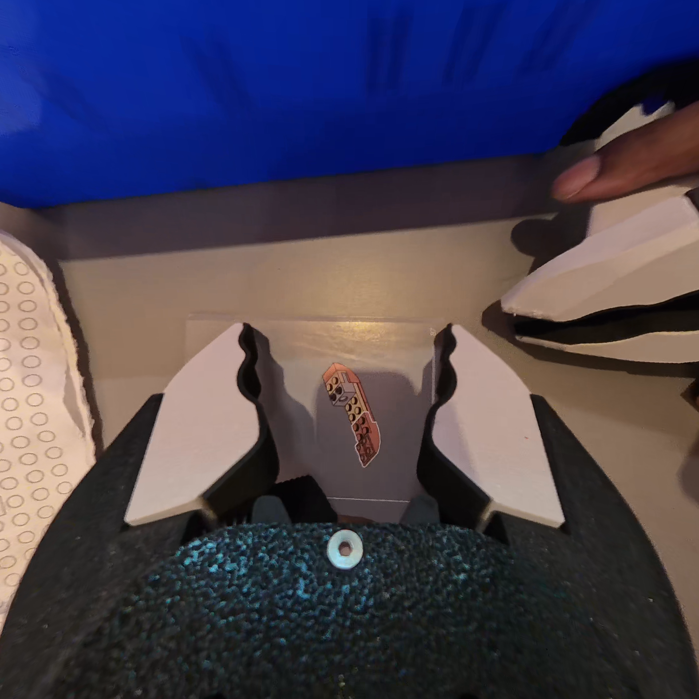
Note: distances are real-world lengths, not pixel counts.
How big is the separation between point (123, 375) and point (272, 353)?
7.7cm

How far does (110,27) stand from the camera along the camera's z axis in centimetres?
6.6

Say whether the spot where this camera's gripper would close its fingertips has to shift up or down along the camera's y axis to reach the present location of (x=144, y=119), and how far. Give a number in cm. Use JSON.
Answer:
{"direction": "up", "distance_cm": 6.3}

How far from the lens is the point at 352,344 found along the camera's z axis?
0.14 metres

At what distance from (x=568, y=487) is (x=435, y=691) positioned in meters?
0.05

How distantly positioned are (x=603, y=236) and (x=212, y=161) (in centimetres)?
14.6

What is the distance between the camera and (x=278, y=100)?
0.09m

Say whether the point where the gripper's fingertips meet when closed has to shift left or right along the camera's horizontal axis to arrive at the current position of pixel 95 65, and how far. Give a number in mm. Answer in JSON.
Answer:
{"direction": "left", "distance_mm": 64}

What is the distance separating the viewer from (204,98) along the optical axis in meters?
0.09

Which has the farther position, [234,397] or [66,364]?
[66,364]

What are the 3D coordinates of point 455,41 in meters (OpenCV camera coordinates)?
(0.028, -0.082, 0.078)

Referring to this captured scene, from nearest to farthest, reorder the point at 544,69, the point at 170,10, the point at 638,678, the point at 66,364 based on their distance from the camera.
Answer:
the point at 638,678 → the point at 170,10 → the point at 544,69 → the point at 66,364

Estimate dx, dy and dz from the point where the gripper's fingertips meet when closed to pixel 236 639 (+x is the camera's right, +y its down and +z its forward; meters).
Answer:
(-0.015, 0.051, -0.103)

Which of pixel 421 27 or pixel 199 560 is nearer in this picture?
pixel 199 560

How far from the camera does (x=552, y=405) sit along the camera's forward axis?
0.14m

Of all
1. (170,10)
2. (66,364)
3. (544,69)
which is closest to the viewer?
(170,10)

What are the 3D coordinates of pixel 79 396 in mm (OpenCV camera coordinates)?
(-130, 23, 141)

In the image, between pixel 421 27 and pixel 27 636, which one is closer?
pixel 27 636

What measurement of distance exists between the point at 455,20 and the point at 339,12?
0.03 metres

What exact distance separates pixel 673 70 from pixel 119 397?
252 mm

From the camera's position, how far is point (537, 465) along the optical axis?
0.07 m

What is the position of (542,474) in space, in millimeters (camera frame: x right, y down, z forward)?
(43, 28, 65)

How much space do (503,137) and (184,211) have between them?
0.15 meters

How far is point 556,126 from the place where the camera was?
12.1cm

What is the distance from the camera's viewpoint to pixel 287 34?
72 mm

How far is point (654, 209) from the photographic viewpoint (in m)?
0.08

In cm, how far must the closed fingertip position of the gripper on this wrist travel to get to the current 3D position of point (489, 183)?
9.7
